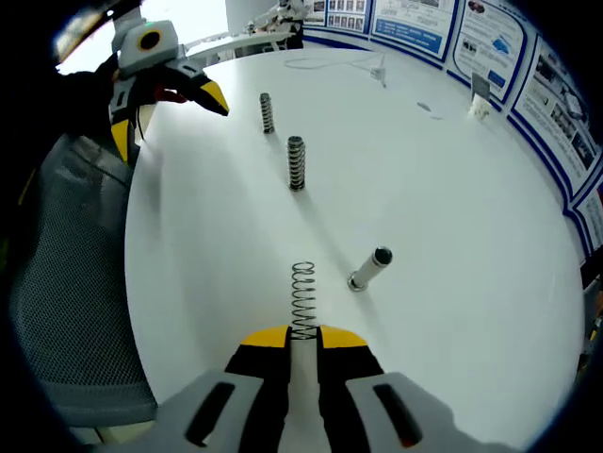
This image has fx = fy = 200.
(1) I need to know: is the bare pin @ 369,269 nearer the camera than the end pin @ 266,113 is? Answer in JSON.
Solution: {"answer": true}
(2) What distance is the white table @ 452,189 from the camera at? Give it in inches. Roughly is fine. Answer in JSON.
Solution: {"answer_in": 8}
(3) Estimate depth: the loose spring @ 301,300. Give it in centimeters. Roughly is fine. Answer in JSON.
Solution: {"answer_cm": 15}
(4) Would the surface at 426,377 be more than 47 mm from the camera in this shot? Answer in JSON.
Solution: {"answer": true}
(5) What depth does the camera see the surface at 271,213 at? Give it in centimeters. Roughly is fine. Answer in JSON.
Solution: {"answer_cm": 18}
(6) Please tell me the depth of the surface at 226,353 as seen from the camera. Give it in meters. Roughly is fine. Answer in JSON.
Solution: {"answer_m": 0.12}
